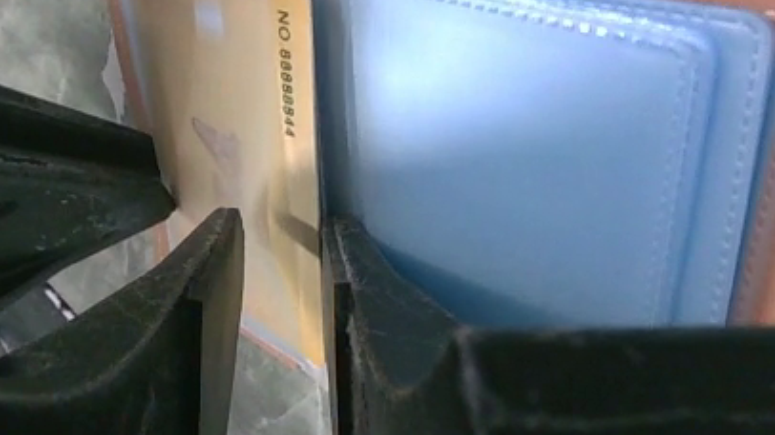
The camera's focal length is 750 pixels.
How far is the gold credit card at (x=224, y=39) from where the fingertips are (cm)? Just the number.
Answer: 3.8
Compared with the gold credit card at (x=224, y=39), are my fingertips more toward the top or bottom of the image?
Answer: bottom
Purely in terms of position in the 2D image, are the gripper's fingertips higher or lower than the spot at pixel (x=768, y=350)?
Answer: higher
